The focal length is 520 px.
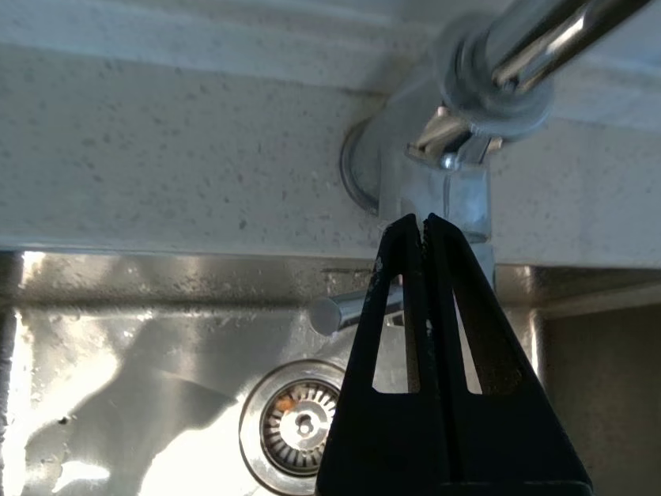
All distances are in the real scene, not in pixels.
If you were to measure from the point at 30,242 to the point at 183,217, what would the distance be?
0.228 feet

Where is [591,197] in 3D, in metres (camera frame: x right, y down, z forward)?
(0.191, -0.037, 0.362)

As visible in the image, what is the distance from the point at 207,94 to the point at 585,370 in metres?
0.375

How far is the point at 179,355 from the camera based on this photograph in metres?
0.464

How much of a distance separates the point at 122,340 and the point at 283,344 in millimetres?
137

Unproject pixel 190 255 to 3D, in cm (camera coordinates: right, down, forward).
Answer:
(-7.2, 0.4, 27.7)

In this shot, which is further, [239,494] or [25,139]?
[239,494]

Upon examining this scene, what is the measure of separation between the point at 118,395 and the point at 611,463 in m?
0.418

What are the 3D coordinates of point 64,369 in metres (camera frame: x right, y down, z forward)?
(-0.217, 0.100, 0.440)

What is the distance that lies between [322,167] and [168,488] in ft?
1.052

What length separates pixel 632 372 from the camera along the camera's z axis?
1.271ft

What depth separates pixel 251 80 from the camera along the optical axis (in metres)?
0.294

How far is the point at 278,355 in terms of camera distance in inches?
19.04

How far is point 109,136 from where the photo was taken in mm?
273

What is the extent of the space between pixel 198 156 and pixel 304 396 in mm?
280

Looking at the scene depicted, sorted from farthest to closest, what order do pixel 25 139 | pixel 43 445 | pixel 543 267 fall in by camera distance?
pixel 43 445 → pixel 543 267 → pixel 25 139

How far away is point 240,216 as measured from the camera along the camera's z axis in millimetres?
285

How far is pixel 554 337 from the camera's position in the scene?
1.522 feet

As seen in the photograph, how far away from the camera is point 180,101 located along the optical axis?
28.4 cm

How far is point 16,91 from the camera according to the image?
0.263 meters

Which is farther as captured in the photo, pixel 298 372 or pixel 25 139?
pixel 298 372

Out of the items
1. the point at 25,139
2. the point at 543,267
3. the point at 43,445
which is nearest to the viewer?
the point at 25,139

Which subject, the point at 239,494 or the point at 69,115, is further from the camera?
the point at 239,494
